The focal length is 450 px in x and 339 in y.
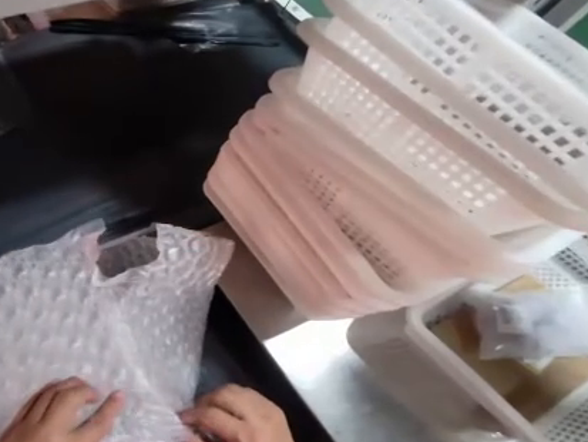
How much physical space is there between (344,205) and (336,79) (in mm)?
153

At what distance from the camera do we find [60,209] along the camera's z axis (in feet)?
2.01

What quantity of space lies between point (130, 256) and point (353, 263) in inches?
18.97

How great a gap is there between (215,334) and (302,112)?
52.8cm

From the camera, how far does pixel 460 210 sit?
0.38m

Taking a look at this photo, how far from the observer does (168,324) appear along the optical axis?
0.57m

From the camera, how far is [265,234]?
544 mm

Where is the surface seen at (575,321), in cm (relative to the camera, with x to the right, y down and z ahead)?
(41.8, 20.1, 79.5)

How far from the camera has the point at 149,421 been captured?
0.41 m

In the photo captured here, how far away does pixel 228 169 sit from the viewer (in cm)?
54.8

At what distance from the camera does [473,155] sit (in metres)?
0.34

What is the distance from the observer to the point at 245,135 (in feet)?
1.59

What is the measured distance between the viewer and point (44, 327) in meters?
0.46

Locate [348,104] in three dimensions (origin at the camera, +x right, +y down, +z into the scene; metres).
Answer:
(0.045, -0.132, 0.403)

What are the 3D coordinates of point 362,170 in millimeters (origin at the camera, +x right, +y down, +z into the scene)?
(58, -60, 419)

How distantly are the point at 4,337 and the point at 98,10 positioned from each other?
907 millimetres
